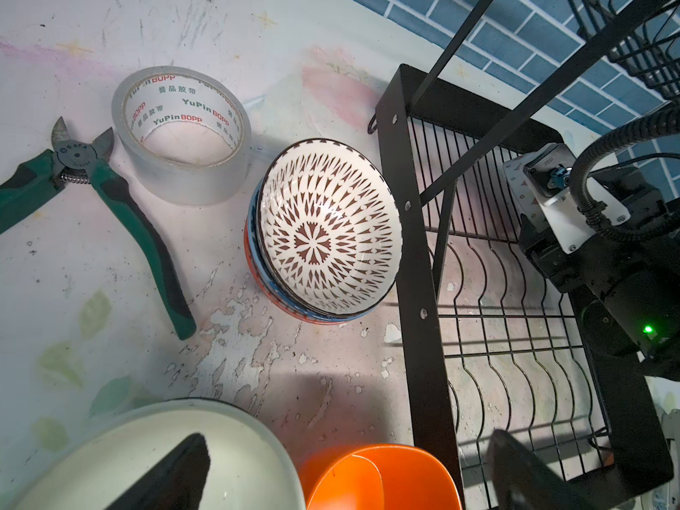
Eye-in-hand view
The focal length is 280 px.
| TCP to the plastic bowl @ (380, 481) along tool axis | 0.083 m |
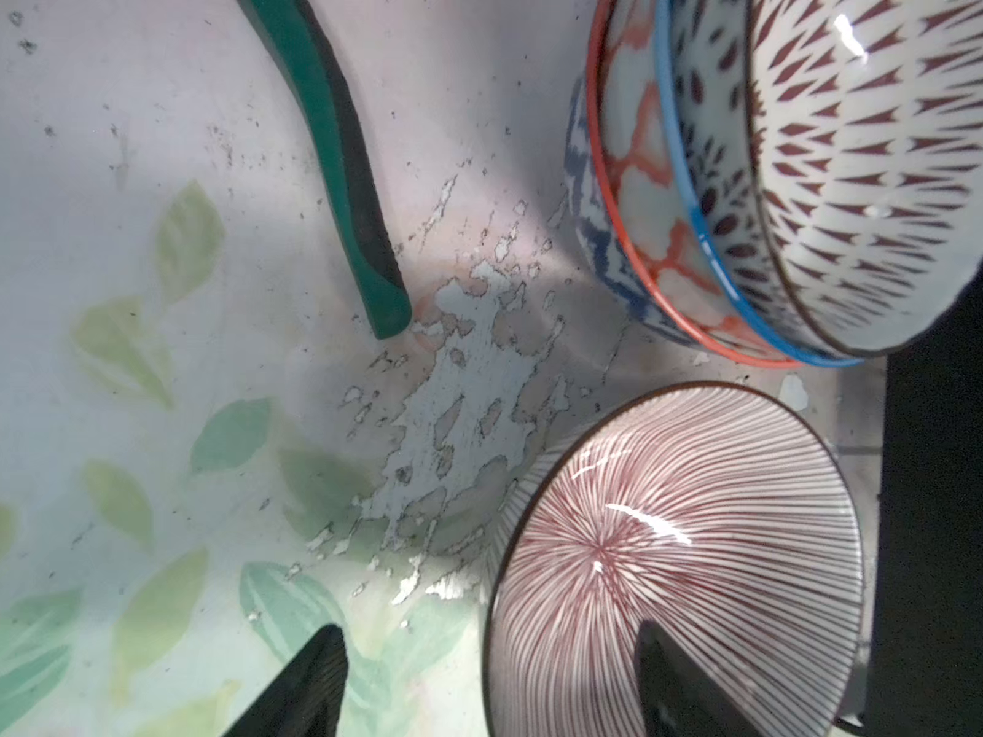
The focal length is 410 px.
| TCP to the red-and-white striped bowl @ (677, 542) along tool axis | 0.052 m |
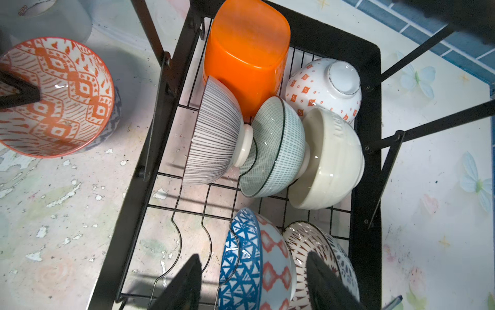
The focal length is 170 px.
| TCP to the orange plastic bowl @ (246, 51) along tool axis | 0.151 m |
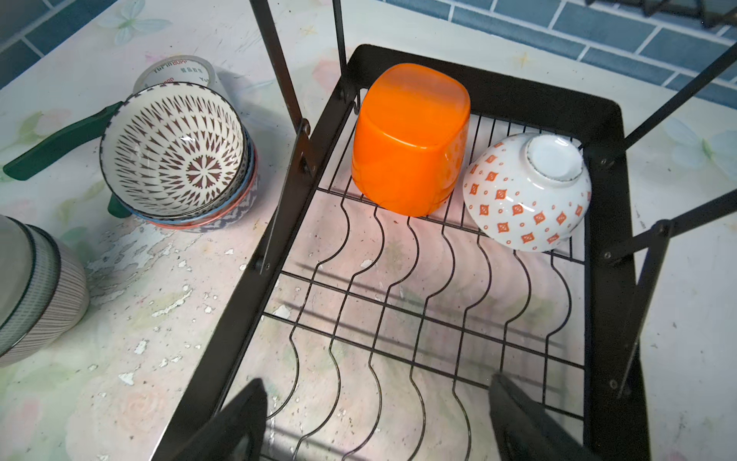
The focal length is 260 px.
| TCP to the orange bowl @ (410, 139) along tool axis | 0.152 m |
